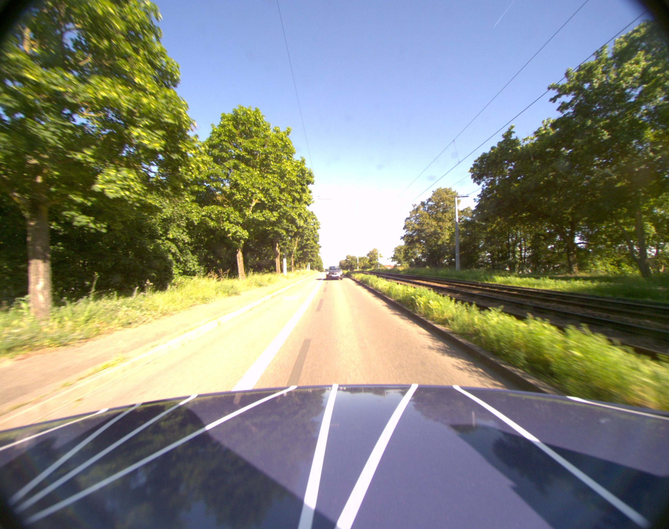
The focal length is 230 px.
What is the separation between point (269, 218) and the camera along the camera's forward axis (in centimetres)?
1480

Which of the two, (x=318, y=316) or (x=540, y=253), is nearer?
(x=318, y=316)

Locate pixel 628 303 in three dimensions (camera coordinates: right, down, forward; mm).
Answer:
(9765, 1210, 7846)

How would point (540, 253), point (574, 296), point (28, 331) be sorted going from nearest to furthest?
1. point (28, 331)
2. point (574, 296)
3. point (540, 253)

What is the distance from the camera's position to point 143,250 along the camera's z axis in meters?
12.0

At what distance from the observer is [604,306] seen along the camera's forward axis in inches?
311

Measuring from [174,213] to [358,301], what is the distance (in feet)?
43.8

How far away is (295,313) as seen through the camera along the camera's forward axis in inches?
335

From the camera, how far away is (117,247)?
10.2 metres

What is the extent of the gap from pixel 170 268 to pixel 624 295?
20.4m

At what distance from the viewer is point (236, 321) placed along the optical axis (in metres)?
7.83

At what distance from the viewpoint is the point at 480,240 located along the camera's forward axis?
48037 mm

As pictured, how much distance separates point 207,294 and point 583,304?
1494 centimetres

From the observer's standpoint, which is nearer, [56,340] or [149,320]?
[56,340]

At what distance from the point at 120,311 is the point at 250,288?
9.10 m

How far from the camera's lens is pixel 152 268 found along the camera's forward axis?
520 inches

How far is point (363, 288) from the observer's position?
53.7ft

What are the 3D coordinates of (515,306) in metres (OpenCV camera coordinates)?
(6.00, 1.31, 7.85)

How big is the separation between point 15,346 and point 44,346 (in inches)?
13.2

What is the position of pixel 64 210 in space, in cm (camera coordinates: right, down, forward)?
(-677, -142, 586)

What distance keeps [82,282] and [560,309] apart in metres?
17.8

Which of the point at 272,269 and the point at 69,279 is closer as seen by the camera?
the point at 69,279

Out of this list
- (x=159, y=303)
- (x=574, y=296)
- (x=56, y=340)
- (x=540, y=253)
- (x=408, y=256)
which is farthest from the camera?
(x=408, y=256)
